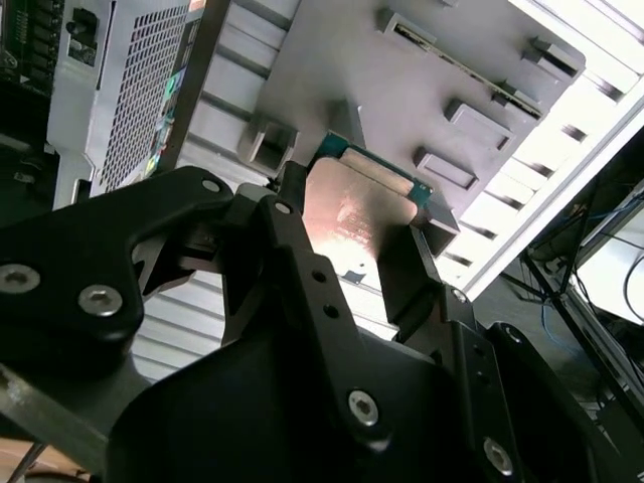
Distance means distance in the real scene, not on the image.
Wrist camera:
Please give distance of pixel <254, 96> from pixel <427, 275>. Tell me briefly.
About 10.2 inches apart.
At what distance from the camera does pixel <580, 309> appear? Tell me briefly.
The camera is 44.7 inches from pixel <580, 309>.
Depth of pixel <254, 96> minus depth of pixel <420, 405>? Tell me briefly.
The gap is 10.0 inches.
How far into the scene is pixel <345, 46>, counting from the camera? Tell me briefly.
Estimated at 12.0 inches.
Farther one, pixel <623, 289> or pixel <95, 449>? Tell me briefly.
I'd go with pixel <623, 289>.
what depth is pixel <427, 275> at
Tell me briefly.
Its depth is about 4.9 inches.
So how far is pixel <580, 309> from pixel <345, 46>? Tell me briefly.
It's about 45.6 inches.
